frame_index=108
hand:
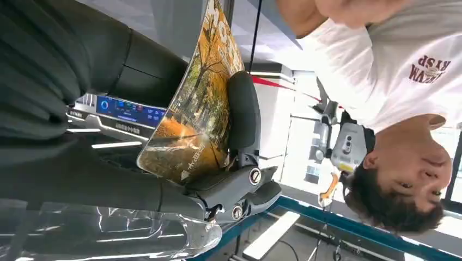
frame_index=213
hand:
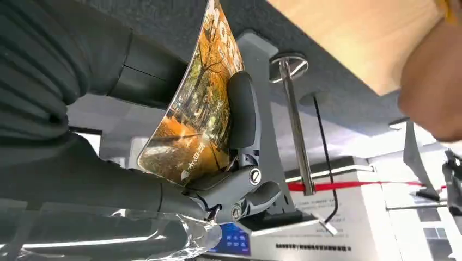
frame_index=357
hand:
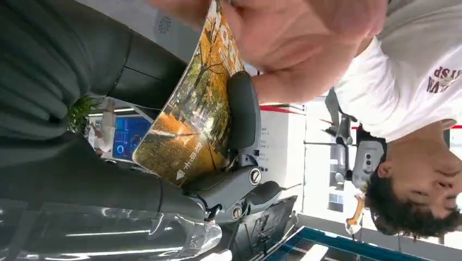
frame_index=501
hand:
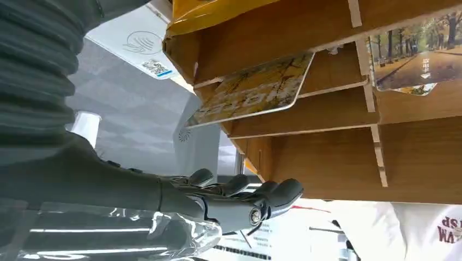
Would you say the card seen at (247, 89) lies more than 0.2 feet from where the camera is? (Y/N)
Y
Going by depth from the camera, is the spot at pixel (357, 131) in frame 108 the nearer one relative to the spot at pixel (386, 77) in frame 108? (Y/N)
N
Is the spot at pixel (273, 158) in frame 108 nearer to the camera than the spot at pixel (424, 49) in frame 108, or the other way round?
That's the spot at pixel (424, 49) in frame 108.
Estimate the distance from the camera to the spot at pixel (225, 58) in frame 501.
It's about 0.5 feet away.
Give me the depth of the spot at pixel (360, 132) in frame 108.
Around 5.2 feet.
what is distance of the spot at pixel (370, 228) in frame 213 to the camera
About 14.2 feet.
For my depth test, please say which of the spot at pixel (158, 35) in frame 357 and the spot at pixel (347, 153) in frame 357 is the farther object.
Looks like the spot at pixel (347, 153) in frame 357.
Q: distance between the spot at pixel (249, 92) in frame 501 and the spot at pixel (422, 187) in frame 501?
Straight line: 0.5 feet.
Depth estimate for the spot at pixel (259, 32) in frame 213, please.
Depth: 4.5 feet.
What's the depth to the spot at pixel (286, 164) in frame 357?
Somewhere near 16.7 feet.
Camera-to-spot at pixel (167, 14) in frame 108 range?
I'd estimate 3.7 feet.
